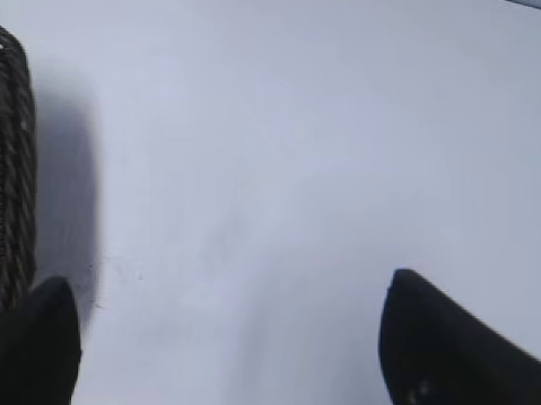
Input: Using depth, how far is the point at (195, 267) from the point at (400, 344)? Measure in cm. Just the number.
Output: 29.4
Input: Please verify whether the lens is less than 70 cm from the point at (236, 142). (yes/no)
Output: Yes.
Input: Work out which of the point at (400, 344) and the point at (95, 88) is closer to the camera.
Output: point at (400, 344)
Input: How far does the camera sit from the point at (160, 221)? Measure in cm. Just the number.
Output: 39.3
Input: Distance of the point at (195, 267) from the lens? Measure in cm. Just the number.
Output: 39.4
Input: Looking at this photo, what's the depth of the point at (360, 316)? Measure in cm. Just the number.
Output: 41.0
